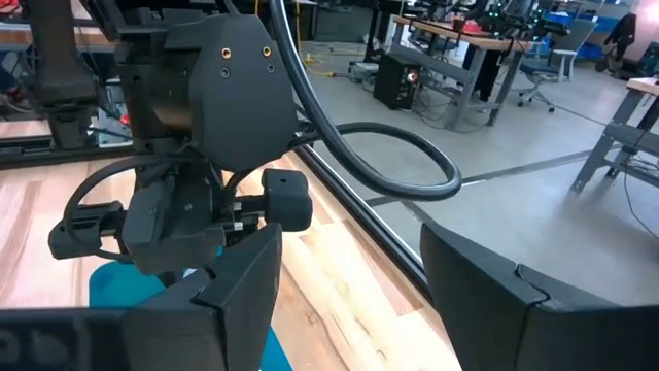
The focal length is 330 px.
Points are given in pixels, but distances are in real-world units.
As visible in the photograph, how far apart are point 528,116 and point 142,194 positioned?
4.74m

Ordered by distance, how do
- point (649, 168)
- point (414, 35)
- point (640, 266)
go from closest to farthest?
point (640, 266)
point (649, 168)
point (414, 35)

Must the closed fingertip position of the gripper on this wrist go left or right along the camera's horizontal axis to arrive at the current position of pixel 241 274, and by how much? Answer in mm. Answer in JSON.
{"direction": "left", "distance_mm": 28}

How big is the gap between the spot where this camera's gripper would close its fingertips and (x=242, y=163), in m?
0.08

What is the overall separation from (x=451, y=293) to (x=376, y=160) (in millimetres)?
2543

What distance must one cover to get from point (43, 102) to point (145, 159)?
0.40 meters

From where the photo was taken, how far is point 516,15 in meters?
3.02

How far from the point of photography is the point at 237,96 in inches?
6.28

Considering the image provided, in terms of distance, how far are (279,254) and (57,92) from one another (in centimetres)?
54.2

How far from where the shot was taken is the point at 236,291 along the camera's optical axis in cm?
6.4

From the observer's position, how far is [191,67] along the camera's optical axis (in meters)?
0.16

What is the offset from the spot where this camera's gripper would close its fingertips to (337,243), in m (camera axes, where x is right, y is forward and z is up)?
(0.003, 0.352, -0.064)

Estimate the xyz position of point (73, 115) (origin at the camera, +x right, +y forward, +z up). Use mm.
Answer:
(-394, 513, 105)

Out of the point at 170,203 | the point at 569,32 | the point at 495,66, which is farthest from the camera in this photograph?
the point at 569,32

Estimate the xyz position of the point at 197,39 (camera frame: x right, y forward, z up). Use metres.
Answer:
(-0.062, 0.159, 0.069)

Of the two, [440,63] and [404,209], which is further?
[440,63]

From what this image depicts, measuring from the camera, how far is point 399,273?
0.43 metres

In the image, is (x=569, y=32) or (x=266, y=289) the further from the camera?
(x=569, y=32)

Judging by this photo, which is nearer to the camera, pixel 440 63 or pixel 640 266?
pixel 640 266

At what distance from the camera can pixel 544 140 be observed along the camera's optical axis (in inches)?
136.04

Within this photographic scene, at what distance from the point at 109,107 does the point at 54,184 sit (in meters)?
0.19

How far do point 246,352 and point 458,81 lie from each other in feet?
12.07

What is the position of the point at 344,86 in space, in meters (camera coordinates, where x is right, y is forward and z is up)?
(0.210, 4.171, 1.216)

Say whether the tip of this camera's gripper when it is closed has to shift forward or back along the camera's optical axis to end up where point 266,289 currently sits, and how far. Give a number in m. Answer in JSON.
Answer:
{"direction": "back", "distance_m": 0.025}

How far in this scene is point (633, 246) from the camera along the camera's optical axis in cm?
206.9

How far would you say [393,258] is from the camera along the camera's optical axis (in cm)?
44.4

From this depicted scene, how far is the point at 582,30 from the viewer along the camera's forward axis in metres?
3.99
